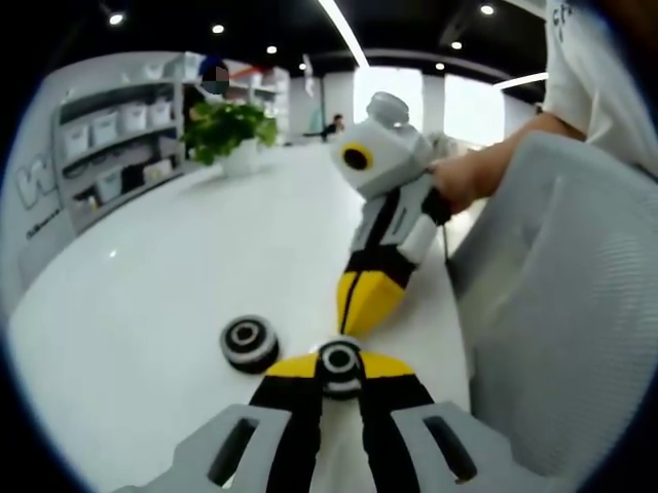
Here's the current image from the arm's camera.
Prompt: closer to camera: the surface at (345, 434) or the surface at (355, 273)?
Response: the surface at (345, 434)

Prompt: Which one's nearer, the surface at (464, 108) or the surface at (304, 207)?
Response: the surface at (304, 207)

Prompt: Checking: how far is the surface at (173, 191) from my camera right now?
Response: 66.2 centimetres

